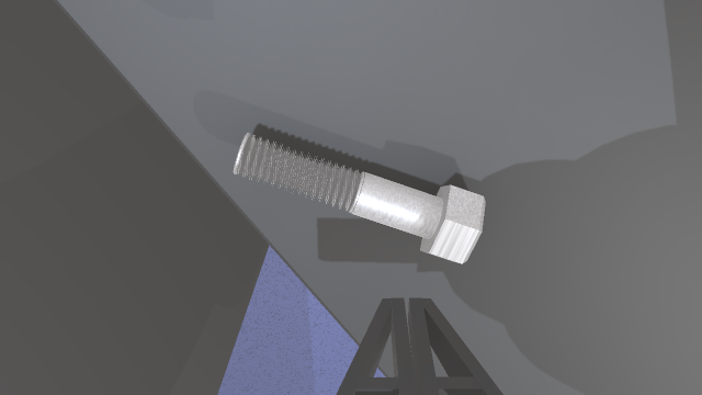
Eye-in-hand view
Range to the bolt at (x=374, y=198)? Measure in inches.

~6.3 inches

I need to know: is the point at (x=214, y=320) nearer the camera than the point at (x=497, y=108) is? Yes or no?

No

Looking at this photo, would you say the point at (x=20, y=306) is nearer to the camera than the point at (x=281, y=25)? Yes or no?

No

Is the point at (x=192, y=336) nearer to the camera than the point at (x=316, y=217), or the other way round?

The point at (x=316, y=217)

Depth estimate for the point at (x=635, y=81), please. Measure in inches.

~6.2 inches

